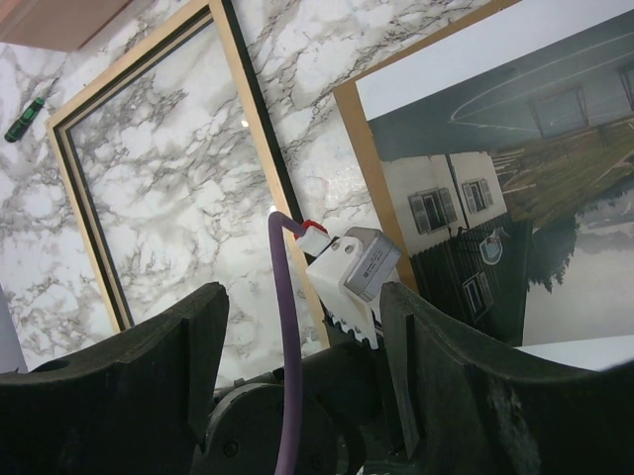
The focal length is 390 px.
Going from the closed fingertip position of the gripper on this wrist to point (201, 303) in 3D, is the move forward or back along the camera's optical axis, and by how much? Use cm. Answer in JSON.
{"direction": "back", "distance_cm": 3.1}

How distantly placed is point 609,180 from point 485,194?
8.4cm

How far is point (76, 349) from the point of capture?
623mm

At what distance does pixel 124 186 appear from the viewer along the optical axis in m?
0.512

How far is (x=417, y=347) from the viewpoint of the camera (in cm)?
9.9

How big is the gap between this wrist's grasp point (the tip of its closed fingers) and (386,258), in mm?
97

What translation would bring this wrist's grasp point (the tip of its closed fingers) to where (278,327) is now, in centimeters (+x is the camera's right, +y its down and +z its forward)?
(-4.0, 7.8, 28.6)

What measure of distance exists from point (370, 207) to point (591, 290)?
0.189 metres

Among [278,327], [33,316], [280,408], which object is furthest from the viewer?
[33,316]

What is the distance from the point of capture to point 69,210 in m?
0.573

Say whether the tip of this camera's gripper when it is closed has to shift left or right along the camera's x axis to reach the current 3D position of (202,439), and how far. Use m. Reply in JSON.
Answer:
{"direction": "left", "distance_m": 0.029}

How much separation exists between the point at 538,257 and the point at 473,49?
0.568 feet

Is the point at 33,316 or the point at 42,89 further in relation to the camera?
the point at 33,316

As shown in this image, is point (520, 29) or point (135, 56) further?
point (135, 56)

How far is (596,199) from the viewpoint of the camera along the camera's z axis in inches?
11.19

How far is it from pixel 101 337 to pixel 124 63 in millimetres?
395

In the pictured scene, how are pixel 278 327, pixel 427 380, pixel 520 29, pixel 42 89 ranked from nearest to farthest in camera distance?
pixel 427 380 < pixel 520 29 < pixel 278 327 < pixel 42 89

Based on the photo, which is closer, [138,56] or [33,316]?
[138,56]

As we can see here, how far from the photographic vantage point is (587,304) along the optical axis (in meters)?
0.296

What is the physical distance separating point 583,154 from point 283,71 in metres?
0.272

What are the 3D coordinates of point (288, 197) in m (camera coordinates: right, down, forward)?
(-0.031, -0.042, 0.388)

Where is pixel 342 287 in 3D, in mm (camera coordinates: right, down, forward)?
(13, 28, 224)

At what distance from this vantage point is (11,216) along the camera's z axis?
649 millimetres

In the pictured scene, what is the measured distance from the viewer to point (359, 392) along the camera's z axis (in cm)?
24.3

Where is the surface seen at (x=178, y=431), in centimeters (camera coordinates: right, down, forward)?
(-3.5, 4.8, 9.7)

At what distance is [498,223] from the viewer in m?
0.316

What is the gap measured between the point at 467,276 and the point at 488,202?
0.066 m
